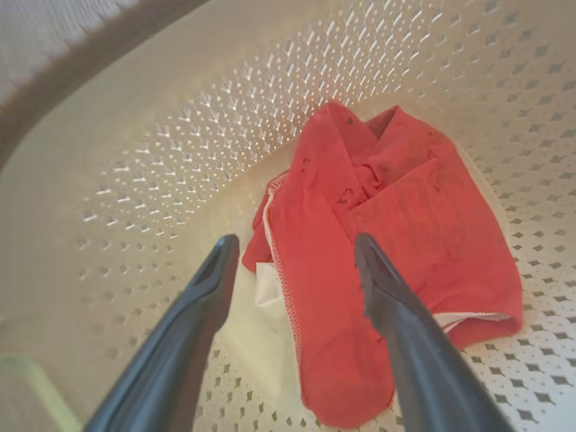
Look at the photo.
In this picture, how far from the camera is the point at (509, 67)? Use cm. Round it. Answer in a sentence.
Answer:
The estimated depth of the point at (509, 67) from the camera is 16 cm.
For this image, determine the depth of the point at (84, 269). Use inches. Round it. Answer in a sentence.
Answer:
Along the camera's viewing axis, the point at (84, 269) is 5 in out.
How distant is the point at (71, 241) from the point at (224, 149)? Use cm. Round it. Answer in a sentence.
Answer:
The direct distance between the point at (224, 149) and the point at (71, 241) works out to 9 cm.
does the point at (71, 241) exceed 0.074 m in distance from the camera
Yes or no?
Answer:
Yes
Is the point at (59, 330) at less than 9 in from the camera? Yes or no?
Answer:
Yes
